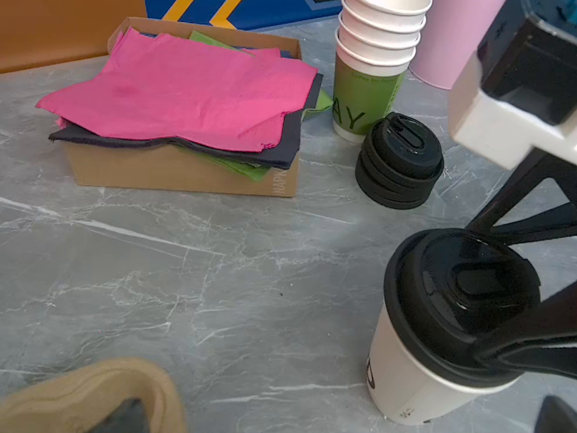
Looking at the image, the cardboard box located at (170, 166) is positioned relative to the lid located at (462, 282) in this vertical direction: up.
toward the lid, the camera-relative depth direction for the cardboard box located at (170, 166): closer
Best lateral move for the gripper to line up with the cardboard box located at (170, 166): left.
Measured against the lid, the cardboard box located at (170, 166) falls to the left in the image.
